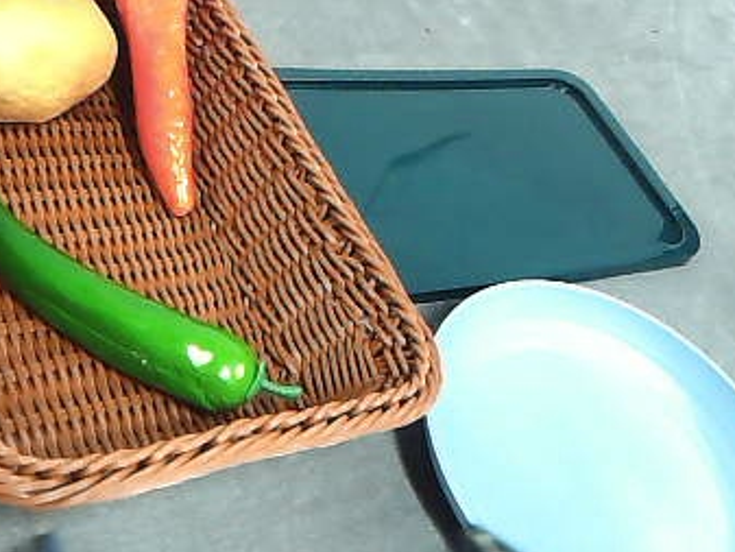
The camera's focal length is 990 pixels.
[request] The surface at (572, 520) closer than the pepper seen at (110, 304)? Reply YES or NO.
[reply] NO
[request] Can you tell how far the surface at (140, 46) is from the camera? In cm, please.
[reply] Looks like 44.8 cm.
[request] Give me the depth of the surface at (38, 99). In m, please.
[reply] 0.411 m from the camera.
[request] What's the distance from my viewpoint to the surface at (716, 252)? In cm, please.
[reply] Around 63.9 cm.
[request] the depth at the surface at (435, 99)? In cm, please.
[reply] Depth: 61.2 cm.
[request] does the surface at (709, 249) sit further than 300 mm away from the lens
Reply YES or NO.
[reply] YES
